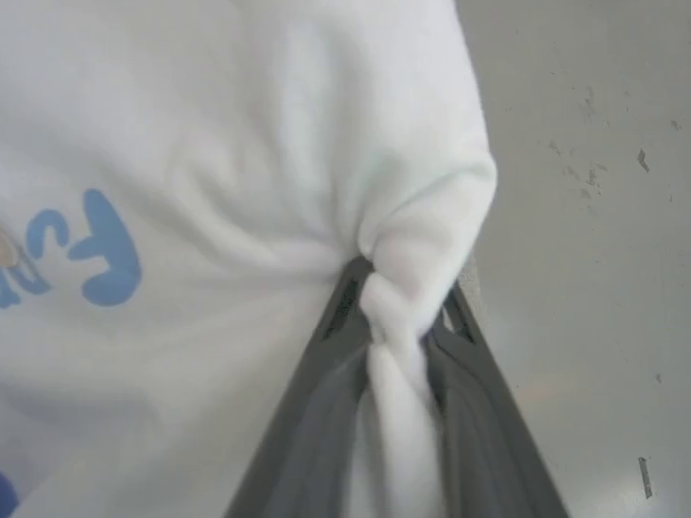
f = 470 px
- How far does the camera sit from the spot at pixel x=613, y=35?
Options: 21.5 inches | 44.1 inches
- 44.1 inches
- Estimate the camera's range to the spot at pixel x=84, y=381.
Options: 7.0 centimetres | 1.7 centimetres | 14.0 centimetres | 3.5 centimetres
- 14.0 centimetres
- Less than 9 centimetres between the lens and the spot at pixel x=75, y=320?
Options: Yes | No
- No
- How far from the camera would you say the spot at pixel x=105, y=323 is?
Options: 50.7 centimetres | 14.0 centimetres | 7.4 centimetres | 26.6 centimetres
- 14.0 centimetres
